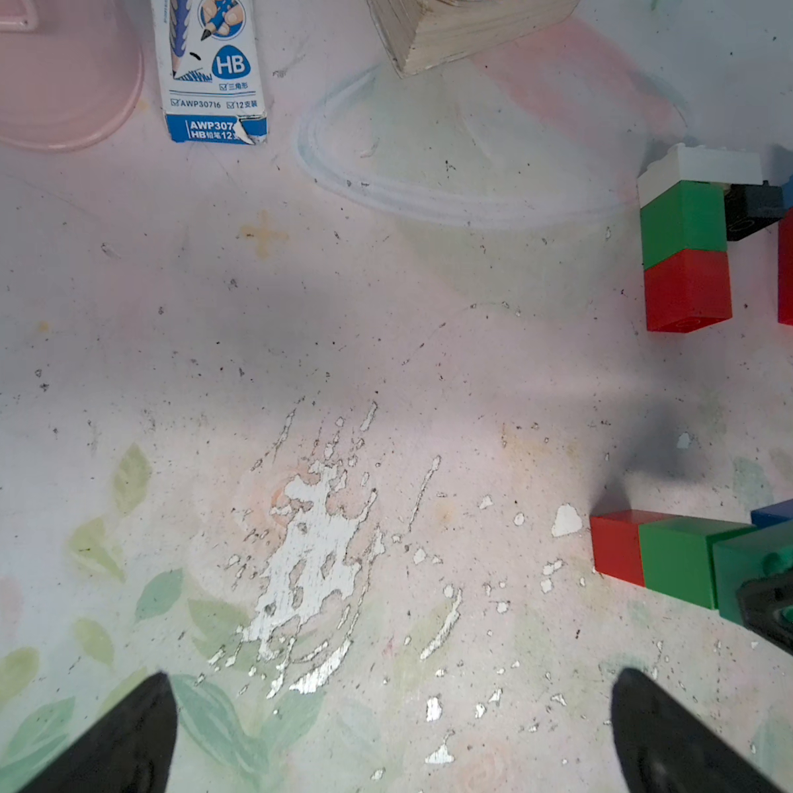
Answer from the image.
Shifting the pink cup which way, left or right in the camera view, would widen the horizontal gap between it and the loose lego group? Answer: left
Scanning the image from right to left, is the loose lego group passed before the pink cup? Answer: yes
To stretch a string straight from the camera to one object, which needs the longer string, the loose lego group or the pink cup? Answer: the loose lego group
